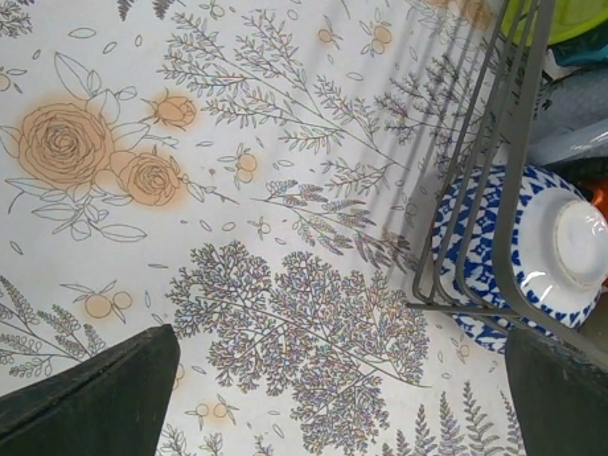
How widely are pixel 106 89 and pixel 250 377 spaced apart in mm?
160

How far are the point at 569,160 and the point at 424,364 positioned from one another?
0.155 m

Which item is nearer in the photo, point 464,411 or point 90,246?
point 90,246

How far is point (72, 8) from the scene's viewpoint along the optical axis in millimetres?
292

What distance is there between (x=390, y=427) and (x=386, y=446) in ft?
0.034

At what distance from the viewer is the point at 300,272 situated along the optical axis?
313 mm

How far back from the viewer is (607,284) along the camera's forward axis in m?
0.367

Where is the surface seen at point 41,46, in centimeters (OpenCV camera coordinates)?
(-12.3, -8.5, 28.3)

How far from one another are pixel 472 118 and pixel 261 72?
15.0 cm

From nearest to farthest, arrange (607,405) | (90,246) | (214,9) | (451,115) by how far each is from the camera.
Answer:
(607,405)
(90,246)
(214,9)
(451,115)

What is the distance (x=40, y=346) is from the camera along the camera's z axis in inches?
10.08

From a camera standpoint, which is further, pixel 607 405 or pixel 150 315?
pixel 150 315

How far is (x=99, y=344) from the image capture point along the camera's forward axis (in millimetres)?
266

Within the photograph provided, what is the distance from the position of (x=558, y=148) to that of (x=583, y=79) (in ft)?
0.177

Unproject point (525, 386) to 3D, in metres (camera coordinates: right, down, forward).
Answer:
(0.052, 0.037, 0.127)

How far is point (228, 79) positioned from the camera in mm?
318

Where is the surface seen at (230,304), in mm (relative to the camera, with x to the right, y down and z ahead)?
(-37, 40, 294)

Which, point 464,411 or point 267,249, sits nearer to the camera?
point 267,249

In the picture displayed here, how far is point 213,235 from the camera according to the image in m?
0.298

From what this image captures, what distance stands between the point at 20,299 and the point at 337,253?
0.160m

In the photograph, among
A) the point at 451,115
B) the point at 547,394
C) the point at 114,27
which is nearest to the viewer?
the point at 547,394

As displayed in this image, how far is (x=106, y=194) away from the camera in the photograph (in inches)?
11.04

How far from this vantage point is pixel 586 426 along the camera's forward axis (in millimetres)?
93
